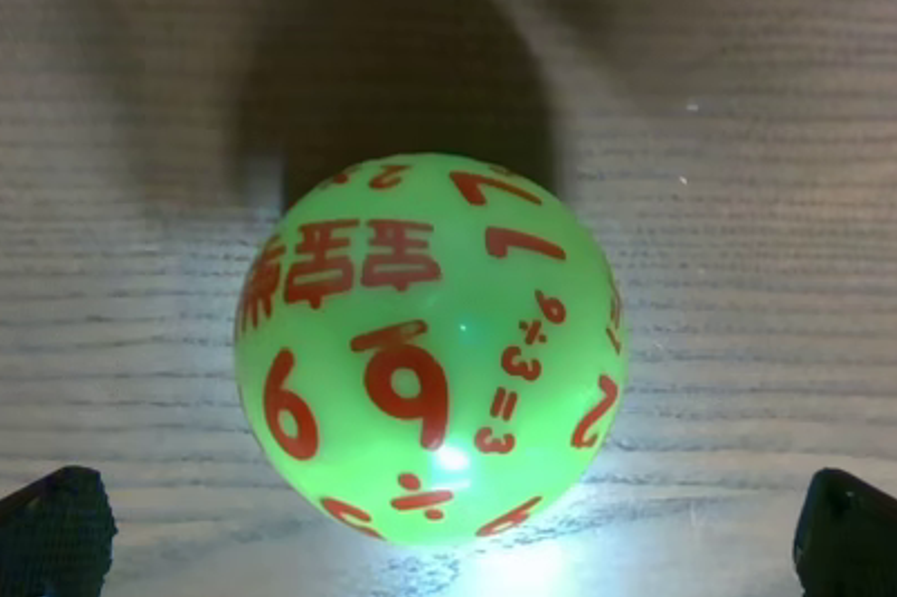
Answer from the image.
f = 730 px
Along where the gripper points, the separation between its tips and the green numbered ball @ (435,352) is 1 cm.
In the wrist view, the vertical jog that puts the tool tip in line with the green numbered ball @ (435,352) is 2 cm up.
